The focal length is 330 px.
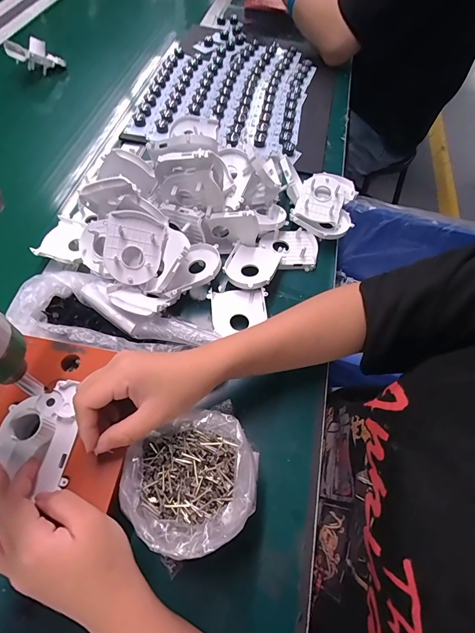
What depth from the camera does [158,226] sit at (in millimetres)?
401

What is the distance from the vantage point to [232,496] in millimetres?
256

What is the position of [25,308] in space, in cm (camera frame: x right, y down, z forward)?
(-23.1, -0.8, 36.0)

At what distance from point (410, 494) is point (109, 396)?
215 millimetres

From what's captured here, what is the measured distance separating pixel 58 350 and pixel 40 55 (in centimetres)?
66.1

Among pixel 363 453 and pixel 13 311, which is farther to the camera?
pixel 13 311

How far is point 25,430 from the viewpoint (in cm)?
26.1

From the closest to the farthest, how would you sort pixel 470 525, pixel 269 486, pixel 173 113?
pixel 470 525, pixel 269 486, pixel 173 113

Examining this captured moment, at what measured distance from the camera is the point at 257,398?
0.375 meters

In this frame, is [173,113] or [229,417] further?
[173,113]

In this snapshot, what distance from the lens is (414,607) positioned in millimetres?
184

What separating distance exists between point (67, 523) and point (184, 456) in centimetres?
9.3

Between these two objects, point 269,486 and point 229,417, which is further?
point 269,486

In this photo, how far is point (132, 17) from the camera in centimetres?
132.1

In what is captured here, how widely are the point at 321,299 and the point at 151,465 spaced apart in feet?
0.753

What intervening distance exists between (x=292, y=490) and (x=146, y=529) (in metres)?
0.152

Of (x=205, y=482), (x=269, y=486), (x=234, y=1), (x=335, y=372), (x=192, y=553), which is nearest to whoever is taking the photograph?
(x=192, y=553)

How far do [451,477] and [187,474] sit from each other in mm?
185

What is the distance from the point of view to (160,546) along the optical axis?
0.236 m

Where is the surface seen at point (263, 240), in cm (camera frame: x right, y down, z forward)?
(3.7, -10.9, 48.4)

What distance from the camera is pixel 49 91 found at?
0.702 meters

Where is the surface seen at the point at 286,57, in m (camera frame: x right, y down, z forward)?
(0.104, -0.553, 0.732)

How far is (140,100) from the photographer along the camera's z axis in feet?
2.023
